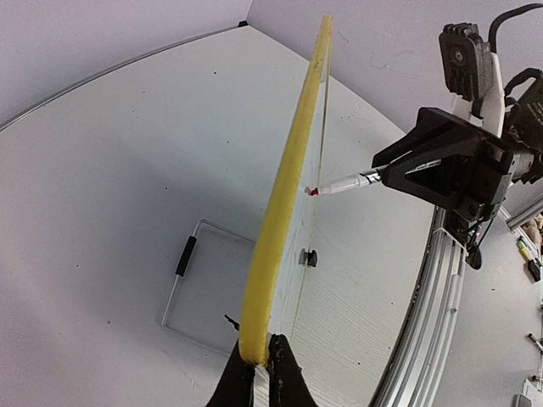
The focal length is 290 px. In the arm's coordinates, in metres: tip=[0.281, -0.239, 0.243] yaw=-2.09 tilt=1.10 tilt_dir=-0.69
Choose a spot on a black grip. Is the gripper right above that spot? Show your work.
Black grip: pixel (183, 262)
Going straight down, the gripper lands at: (197, 365)
Gap right in the picture: about -0.028 m
Gap up in the picture: about 0.124 m
Picture right, in the arm's axes = (cos(yaw), sin(yaw)) = (cos(-2.09), sin(-2.09)) = (-0.496, -0.868)
Picture up, in the arm's axes = (-sin(yaw), cos(yaw)) = (0.868, -0.496)
Move = gap right * picture right + gap up * picture up = -0.028 * (-0.496, -0.868) + 0.124 * (0.868, -0.496) = (0.122, -0.037) m
Target = tip + move = (0.281, -0.239) + (0.122, -0.037) = (0.403, -0.276) m
Distance to move = sqrt(0.122^2 + (-0.037)^2) = 0.127 m
Lined up (within 0.02 m)? 0.127 >= 0.02, so no
